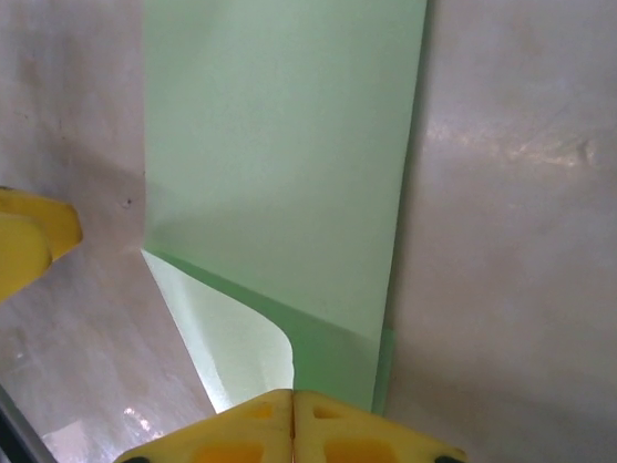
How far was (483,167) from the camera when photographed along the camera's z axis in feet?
0.28

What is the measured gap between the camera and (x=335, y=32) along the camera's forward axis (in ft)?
0.33

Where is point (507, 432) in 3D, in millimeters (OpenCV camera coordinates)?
(41, 41, 88)

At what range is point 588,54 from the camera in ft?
0.24

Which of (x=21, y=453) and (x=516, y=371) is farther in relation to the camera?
(x=21, y=453)

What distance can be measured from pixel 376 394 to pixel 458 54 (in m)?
0.08

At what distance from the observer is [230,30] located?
0.12 metres

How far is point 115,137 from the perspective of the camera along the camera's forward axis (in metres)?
0.16

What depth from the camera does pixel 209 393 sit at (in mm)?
145

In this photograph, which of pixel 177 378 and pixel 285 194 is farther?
pixel 177 378

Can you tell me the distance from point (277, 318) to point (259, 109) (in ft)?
0.19

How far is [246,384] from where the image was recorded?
0.435 feet

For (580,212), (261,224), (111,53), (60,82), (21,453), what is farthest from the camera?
(21,453)

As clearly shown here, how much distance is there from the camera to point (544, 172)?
79 mm

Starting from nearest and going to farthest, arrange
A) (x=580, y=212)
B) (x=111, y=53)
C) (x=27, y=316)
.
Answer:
1. (x=580, y=212)
2. (x=111, y=53)
3. (x=27, y=316)

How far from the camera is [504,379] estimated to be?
8.8cm

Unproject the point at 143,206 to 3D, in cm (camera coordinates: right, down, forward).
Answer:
(-6.0, -0.9, 15.6)

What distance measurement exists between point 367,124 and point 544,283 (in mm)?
48

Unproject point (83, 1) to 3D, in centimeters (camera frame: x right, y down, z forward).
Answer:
(-8.5, -8.7, 16.2)

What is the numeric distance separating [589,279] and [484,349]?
0.02 m

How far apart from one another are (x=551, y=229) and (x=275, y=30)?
0.08 meters

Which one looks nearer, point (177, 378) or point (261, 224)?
point (261, 224)

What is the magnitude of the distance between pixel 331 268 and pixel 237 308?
0.04 metres
